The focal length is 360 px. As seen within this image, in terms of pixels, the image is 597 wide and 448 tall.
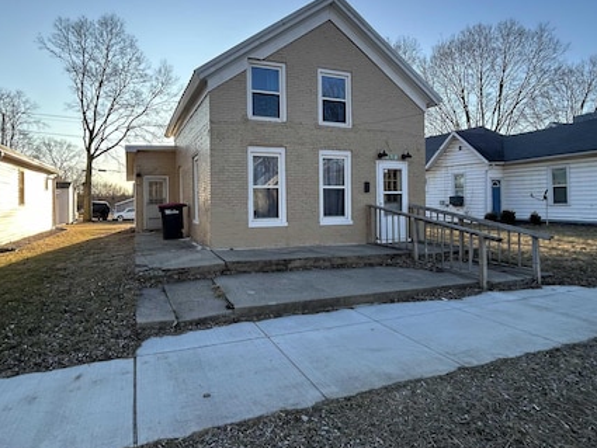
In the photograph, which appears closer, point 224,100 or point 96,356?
point 96,356

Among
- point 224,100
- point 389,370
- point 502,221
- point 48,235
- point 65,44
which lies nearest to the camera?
point 389,370

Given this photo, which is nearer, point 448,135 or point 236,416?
point 236,416

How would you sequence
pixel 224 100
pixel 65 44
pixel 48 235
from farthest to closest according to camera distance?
1. pixel 65 44
2. pixel 48 235
3. pixel 224 100

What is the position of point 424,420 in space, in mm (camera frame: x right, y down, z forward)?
(932, 1472, 2957)

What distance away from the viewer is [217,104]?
27.7 feet

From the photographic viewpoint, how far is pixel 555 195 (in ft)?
64.8

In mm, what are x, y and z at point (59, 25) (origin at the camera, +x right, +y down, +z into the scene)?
(-18417, -15266, 25104)

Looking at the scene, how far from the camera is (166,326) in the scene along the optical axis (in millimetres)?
4707

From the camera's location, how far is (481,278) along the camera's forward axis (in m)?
7.11

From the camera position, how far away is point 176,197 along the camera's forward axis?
586 inches

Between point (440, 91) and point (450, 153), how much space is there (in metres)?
11.7

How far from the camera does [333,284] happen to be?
663 centimetres

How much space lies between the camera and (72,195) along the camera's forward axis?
2804cm

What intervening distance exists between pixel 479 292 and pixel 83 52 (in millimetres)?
31953

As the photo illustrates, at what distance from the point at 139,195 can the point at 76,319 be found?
11168 millimetres

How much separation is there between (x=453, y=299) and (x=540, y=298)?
1.56 m

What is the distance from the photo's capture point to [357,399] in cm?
324

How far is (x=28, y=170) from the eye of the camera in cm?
1451

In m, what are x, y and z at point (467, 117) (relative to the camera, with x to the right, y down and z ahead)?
(14.31, -9.43, 32.02)

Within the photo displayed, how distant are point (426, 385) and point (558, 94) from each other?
38706 millimetres

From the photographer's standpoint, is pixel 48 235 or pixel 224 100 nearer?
pixel 224 100

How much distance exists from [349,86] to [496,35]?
26.9 meters
